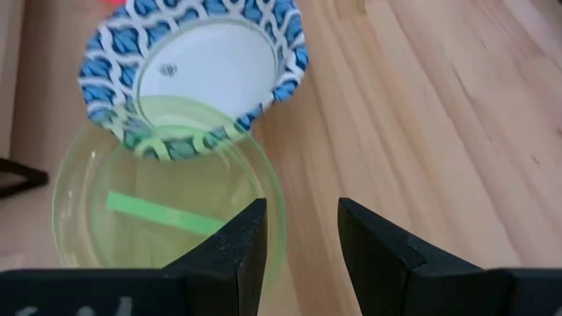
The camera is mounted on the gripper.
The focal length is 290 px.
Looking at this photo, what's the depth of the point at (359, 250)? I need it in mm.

85 mm

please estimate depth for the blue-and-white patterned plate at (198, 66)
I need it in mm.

267 mm

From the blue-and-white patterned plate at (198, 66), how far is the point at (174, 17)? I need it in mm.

52 mm

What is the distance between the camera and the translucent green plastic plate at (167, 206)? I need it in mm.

219 mm

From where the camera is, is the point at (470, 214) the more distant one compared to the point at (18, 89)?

no

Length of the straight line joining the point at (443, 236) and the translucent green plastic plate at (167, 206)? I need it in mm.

198 mm

